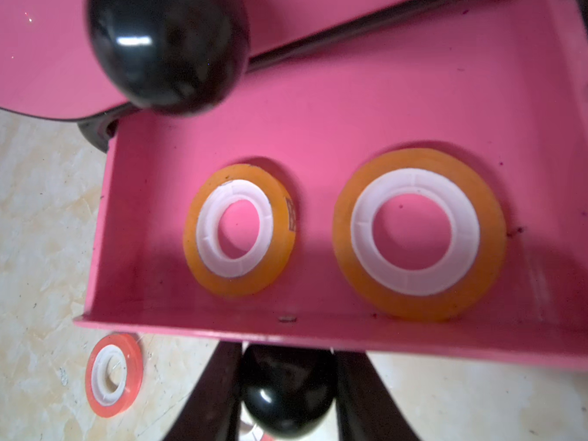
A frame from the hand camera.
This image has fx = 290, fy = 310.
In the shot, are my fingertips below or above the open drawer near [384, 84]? below
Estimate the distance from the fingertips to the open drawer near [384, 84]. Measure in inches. 4.0
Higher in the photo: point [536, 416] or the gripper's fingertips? the gripper's fingertips
